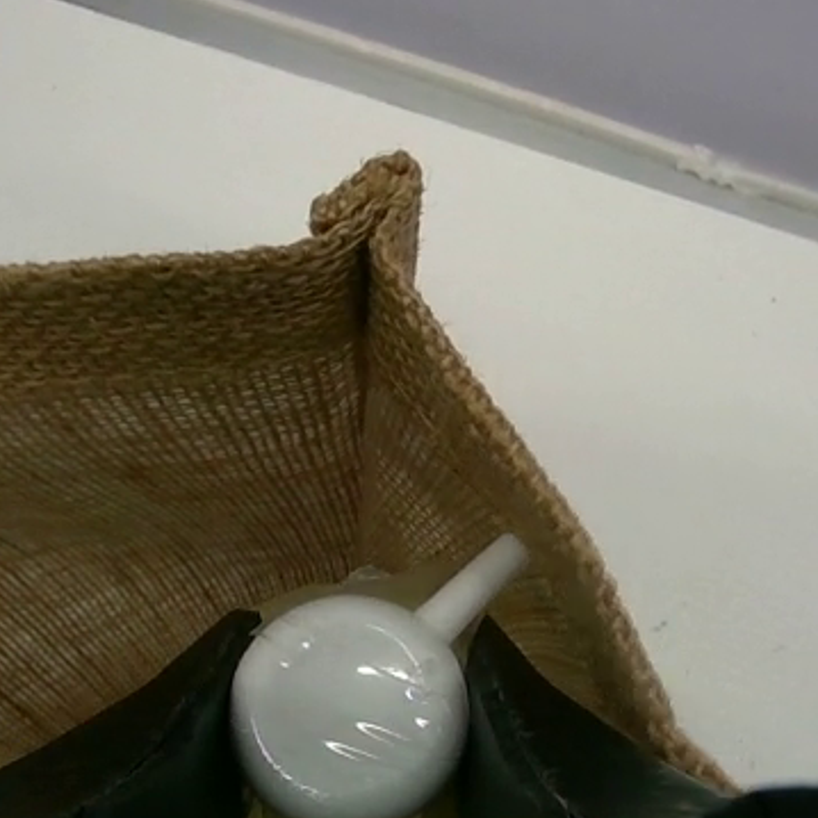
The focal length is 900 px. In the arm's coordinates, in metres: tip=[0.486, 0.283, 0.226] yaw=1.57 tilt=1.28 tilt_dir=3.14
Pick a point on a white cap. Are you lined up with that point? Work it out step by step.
White cap: pixel (352, 686)
Where the gripper would land if lowered vertically: (358, 628)
Offset right in the picture ≈ 0.001 m
Offset up in the picture ≈ -0.017 m
Picture right, in the arm's axes = (cos(yaw), sin(yaw)) = (cos(1.57), sin(1.57)) = (0.001, 1.000)
Picture up, in the arm's axes = (-sin(yaw), cos(yaw)) = (-1.000, 0.001)
Move = offset right × picture right + offset up × picture up = 0.001 × (0.001, 1.000) + (-0.017) × (-1.000, 0.001) = (0.017, 0.001) m
Target = tip + move = (0.486, 0.283) + (0.017, 0.001) = (0.503, 0.284) m
Length of the move = √(0.017² + 0.001²) = 0.017 m
Lined up (within 0.02 m)? 0.017 < 0.02, so yes
